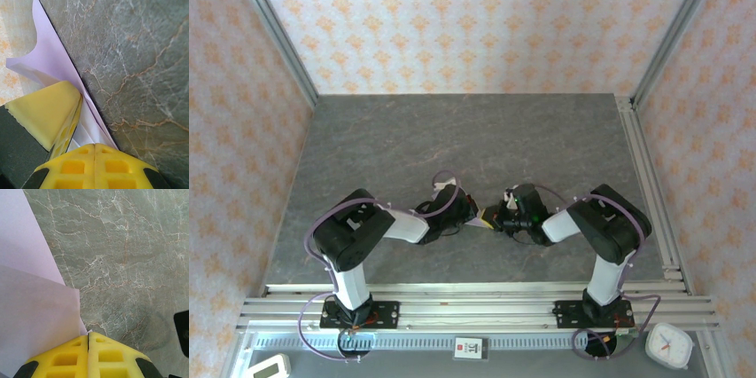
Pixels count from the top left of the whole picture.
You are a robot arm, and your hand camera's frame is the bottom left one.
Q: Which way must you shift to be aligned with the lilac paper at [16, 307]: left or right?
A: left
